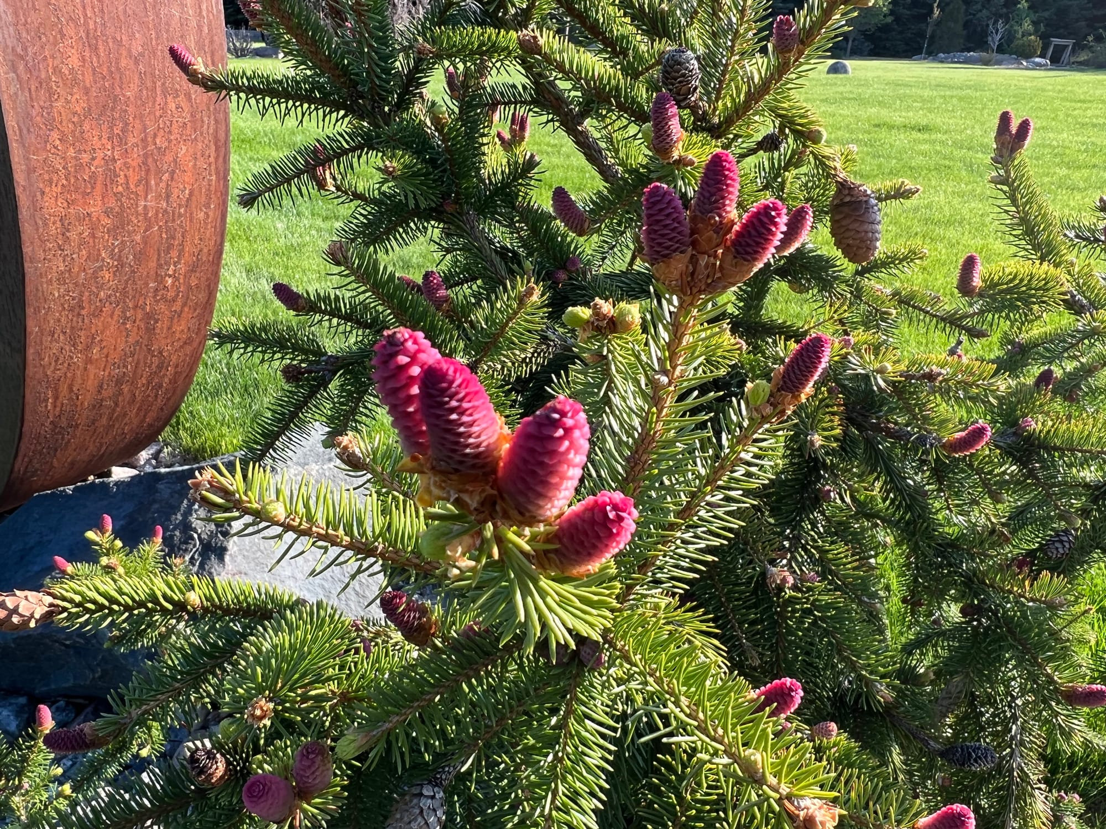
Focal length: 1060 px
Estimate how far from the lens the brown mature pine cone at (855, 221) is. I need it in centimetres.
47.1 cm
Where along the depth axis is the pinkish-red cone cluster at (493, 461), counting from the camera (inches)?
9.1 in
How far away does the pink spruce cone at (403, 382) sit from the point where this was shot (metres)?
0.219 m
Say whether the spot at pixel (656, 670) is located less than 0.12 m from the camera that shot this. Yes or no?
no
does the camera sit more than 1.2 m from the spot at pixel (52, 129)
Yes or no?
no
